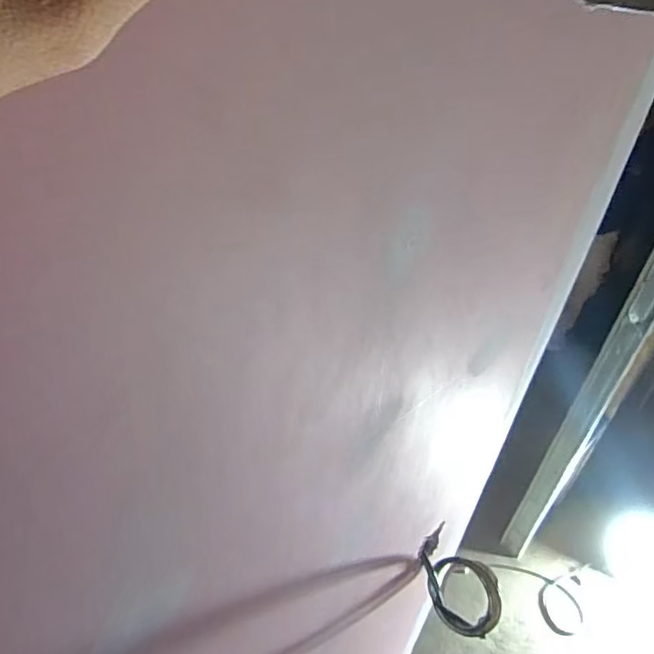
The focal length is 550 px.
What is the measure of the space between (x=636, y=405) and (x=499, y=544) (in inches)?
31.09

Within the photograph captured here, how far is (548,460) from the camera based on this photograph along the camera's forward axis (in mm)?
2055

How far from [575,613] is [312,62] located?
250.2 cm

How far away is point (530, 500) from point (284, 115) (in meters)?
2.203

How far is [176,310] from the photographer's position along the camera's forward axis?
310 millimetres

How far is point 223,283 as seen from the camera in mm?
316

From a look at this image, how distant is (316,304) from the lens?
327 millimetres

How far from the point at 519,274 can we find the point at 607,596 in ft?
7.493

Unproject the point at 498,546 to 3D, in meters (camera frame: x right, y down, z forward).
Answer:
(0.720, 0.922, 2.309)

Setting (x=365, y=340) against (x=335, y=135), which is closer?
(x=335, y=135)

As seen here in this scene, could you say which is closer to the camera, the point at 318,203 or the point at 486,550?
the point at 318,203

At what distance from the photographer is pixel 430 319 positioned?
16.54 inches

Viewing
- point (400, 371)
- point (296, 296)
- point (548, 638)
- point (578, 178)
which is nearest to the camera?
point (296, 296)

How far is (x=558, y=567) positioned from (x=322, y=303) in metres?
2.463

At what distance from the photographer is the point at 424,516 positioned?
2.388ft

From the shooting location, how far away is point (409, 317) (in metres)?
0.395

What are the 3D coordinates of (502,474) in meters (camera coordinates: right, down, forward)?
(0.724, 0.610, 2.276)

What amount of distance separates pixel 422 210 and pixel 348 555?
1.224 feet

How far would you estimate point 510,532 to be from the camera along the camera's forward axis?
2.294 m

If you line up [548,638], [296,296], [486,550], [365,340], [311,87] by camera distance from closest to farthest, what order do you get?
1. [311,87]
2. [296,296]
3. [365,340]
4. [548,638]
5. [486,550]

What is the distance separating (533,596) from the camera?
2220mm

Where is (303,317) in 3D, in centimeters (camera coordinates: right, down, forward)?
(-1.4, -0.6, 32.7)

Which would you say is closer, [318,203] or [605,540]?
[318,203]
